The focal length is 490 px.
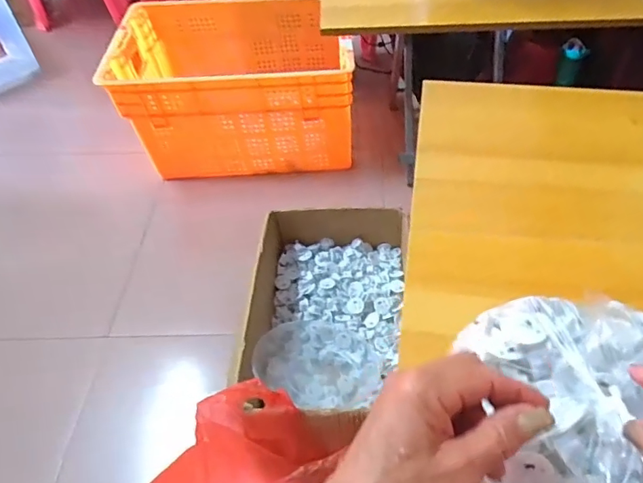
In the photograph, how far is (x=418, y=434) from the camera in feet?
0.773

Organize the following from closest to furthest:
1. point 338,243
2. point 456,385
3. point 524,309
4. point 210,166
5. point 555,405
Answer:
1. point 456,385
2. point 555,405
3. point 524,309
4. point 338,243
5. point 210,166

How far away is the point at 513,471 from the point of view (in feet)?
0.988

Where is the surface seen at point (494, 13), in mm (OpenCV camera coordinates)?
(331, -435, 910)

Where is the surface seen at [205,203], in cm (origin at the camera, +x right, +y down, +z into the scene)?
(-30.0, -9.9, 131.1)

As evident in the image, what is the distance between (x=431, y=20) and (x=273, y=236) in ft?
1.742

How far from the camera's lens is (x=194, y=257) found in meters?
1.281

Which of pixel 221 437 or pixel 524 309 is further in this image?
pixel 221 437

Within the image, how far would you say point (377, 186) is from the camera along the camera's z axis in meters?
1.367

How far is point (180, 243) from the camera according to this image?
128.0 cm

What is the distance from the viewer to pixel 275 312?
1038 millimetres

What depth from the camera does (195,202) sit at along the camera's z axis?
1.304 meters

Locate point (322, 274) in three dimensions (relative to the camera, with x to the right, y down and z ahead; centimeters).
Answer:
(0.4, 7.1, 105.9)

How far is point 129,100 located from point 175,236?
0.332 meters

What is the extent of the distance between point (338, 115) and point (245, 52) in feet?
1.521

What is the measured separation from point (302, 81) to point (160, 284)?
1.942 ft

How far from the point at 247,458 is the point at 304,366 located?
26.3 centimetres

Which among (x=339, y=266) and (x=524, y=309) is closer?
(x=524, y=309)

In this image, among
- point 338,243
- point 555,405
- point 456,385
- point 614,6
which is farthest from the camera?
point 338,243

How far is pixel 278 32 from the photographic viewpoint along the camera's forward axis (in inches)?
56.09

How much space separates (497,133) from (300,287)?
54.2 centimetres

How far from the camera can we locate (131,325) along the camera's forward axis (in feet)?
3.794

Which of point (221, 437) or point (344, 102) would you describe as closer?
point (221, 437)
